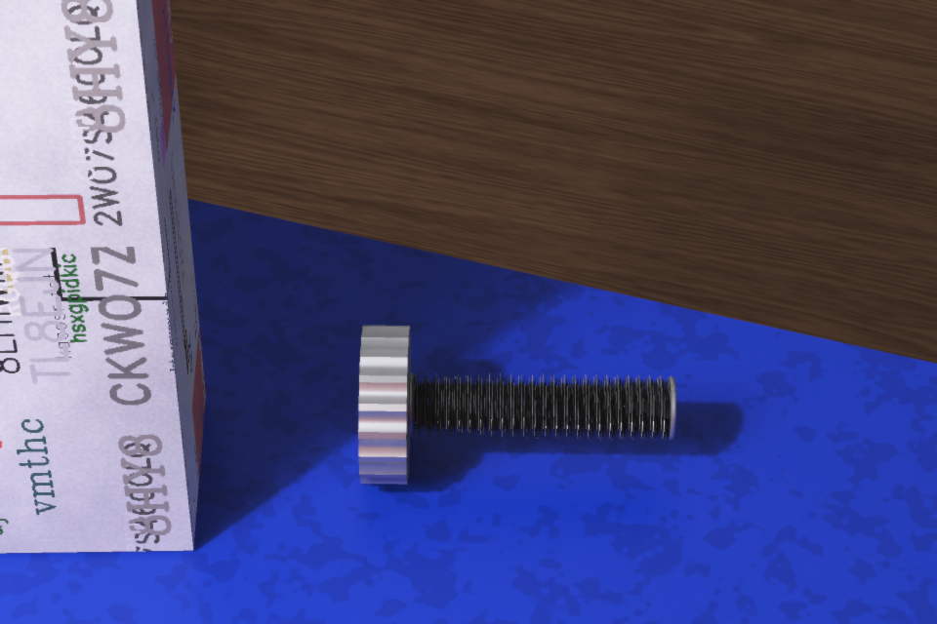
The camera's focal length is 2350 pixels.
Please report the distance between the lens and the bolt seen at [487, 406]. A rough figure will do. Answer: 0.6 metres
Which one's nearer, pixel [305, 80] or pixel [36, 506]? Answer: pixel [36, 506]
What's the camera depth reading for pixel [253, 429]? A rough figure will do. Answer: 0.6 metres
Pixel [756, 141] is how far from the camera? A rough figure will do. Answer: 2.0 metres
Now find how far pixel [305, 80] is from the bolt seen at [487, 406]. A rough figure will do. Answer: 1.5 metres
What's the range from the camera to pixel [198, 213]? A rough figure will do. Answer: 0.6 metres
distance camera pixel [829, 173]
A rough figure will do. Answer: 2.0 metres
